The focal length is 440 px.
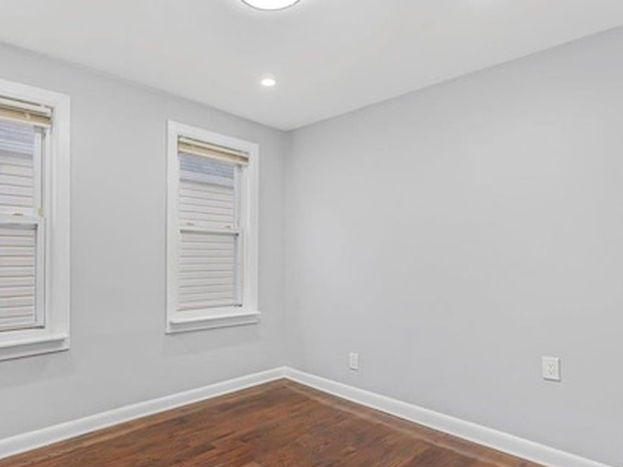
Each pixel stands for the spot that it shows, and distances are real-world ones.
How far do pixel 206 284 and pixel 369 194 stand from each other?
1515 millimetres

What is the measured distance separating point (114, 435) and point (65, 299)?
93 cm

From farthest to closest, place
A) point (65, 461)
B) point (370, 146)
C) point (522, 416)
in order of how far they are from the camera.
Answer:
point (370, 146), point (522, 416), point (65, 461)

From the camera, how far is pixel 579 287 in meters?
2.65

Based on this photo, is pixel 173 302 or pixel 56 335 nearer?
pixel 56 335

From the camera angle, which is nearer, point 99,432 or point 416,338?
point 99,432

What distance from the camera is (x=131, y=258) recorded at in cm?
298

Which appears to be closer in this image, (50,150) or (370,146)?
(50,150)

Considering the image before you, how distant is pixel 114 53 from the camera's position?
103 inches

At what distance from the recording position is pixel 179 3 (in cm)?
217

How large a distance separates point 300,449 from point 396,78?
2.49 meters

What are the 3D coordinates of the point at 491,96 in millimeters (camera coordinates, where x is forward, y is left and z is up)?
(3011, -1111, 857)

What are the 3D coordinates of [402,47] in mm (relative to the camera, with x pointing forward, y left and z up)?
(2726, -509, 1076)

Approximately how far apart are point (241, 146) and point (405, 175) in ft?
4.57

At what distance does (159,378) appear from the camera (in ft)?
10.2

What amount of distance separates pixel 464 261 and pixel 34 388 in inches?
112

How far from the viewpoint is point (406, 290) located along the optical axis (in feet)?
11.0

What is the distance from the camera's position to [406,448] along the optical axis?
279 cm

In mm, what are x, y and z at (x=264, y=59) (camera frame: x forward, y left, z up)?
(2780, 305, 1070)

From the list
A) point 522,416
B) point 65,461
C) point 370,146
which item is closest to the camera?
point 65,461

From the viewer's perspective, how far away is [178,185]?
130 inches

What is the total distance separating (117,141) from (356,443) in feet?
8.35

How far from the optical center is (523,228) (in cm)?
285
